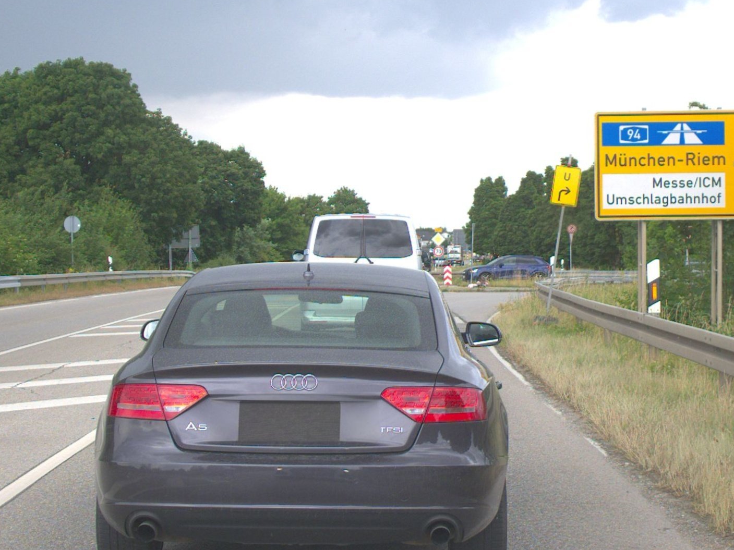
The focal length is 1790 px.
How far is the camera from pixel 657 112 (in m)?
24.7

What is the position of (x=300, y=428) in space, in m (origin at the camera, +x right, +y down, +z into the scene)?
(-0.26, 0.61, 7.12)

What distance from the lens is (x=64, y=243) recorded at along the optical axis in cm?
6210

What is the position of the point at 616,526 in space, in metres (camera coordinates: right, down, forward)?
(1.35, 1.34, 9.63)

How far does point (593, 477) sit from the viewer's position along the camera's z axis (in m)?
11.6

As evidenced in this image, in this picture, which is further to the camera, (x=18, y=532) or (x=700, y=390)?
(x=700, y=390)

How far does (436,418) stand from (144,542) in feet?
4.19

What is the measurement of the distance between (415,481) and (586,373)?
11650mm

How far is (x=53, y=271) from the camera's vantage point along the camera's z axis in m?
59.7

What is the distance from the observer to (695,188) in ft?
80.9

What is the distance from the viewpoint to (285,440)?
7.10 meters

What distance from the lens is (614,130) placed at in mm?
24716

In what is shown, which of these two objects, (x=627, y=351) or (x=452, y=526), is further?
(x=627, y=351)

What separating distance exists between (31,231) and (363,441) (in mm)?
54779

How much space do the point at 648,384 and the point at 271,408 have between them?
32.7ft

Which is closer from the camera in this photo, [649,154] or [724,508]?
[724,508]

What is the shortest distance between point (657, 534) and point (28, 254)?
153 feet

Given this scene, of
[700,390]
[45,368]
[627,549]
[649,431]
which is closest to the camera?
[627,549]

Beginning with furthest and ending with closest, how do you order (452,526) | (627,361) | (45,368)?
(45,368) > (627,361) > (452,526)

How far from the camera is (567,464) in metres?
12.2

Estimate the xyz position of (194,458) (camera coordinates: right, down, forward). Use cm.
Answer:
(-68, 72, 708)

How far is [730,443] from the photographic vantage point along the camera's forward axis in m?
11.5

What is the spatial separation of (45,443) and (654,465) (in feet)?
14.9
